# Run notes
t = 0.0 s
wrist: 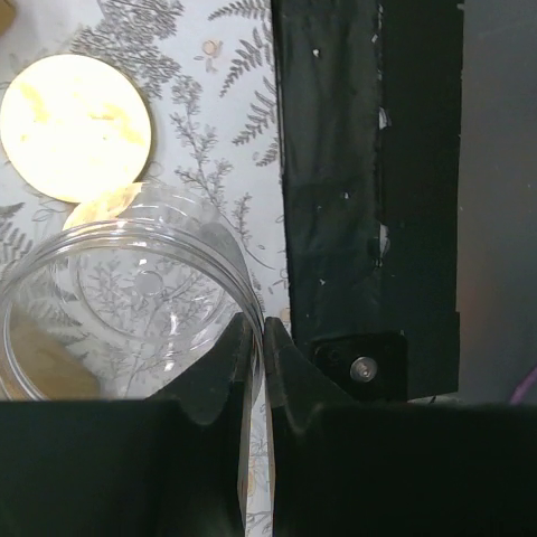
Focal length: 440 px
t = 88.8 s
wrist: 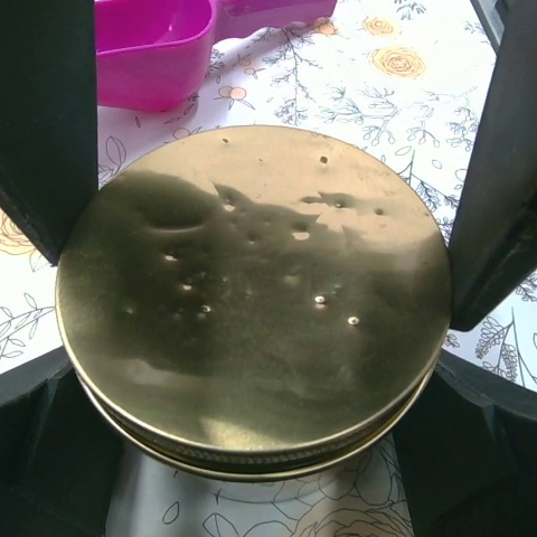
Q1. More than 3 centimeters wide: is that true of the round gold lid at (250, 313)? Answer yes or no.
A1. yes

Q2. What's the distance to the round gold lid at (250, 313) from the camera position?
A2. 8.2 centimeters

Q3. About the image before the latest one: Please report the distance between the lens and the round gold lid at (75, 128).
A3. 24.8 centimeters

